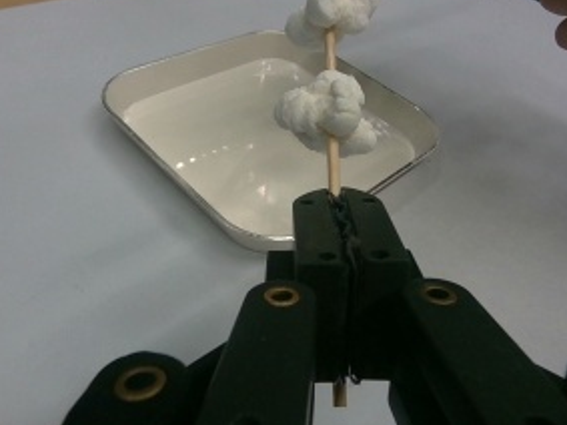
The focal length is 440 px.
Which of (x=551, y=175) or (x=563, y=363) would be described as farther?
(x=551, y=175)

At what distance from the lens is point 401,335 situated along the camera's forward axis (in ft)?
0.24

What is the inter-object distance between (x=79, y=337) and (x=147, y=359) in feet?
0.40

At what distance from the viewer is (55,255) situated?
18.7 centimetres

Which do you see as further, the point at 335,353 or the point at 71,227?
the point at 71,227

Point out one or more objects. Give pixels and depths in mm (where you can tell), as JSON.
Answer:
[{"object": "thin wooden skewer", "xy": [333, 171]}, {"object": "lumpy white marshmallow", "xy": [323, 113], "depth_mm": 137}]

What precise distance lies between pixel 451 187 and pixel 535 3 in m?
0.35

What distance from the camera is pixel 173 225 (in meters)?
0.21

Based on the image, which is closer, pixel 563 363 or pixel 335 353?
pixel 335 353

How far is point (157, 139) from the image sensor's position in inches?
9.50

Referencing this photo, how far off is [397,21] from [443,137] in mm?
166

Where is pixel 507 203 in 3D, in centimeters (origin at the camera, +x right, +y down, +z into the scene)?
(12.8, -0.5, 24.5)

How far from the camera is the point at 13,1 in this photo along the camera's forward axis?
366 millimetres

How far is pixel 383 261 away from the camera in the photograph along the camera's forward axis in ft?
0.26

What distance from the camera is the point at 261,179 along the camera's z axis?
231 mm

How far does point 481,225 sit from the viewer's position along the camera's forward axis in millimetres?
230

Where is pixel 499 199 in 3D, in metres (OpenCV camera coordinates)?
(0.124, -0.007, 0.246)
